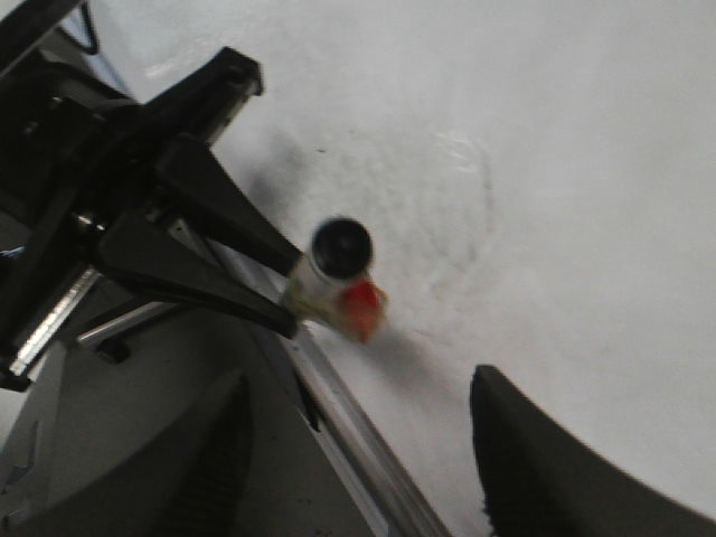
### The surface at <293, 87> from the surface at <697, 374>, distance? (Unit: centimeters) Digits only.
25.8

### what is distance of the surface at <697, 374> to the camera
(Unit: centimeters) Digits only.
18.9

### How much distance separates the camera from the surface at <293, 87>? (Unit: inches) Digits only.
13.2

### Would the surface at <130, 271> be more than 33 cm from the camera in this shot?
Nope

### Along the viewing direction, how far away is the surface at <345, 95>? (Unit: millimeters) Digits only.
304

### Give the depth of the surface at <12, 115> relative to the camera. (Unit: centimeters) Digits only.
19.3

